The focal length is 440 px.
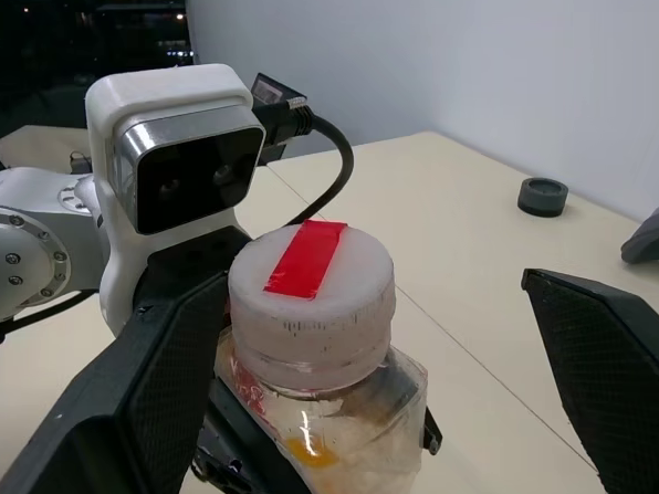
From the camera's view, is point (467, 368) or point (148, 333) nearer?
point (148, 333)

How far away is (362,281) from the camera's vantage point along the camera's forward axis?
0.321 ft

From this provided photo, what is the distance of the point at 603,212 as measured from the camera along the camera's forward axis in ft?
2.13

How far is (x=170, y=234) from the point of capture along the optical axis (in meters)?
0.16

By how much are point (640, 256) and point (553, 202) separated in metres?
0.14

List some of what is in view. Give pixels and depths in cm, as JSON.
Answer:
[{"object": "white cap", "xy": [311, 297], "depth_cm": 9.3}]

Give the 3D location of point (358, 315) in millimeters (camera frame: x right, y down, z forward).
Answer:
(6, 15, 93)

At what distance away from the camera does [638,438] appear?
65 mm

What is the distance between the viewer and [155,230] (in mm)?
145

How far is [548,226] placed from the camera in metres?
0.61

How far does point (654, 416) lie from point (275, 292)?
69 mm

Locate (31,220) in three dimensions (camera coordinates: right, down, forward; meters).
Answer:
(-0.139, -0.012, 0.201)

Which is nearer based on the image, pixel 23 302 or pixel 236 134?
pixel 236 134

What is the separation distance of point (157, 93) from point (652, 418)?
13.3 cm

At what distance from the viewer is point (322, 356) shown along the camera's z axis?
9.5 cm

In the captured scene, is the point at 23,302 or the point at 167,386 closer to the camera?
the point at 167,386

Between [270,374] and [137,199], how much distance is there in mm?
66

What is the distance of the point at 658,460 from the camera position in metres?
0.06
